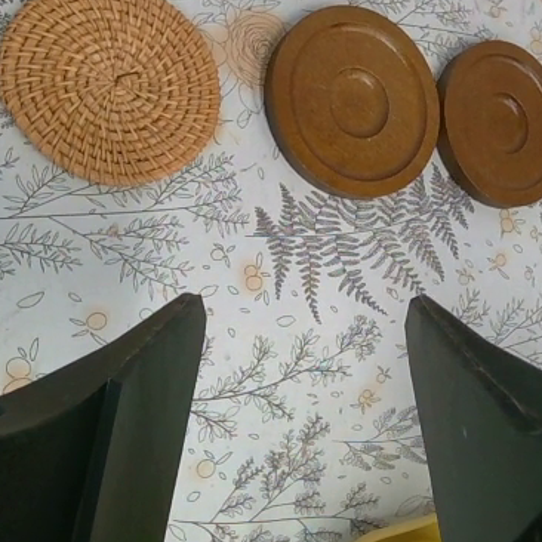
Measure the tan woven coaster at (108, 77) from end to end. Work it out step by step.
True size: about 9.8 cm
Endpoints: (29, 1), (190, 161)
Apparent size = sqrt((190 - 29)^2 + (161 - 1)^2) = 227 px
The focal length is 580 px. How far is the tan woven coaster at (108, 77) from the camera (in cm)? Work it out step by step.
Depth = focal length * true size / apparent size = 580 * 9.8 / 227 = 25.0 cm
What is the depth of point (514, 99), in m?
0.380
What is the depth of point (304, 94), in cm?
30.8
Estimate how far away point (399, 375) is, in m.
0.333
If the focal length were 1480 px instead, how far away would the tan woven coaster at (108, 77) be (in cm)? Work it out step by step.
Depth = focal length * true size / apparent size = 1480 * 9.8 / 227 = 63.9 cm
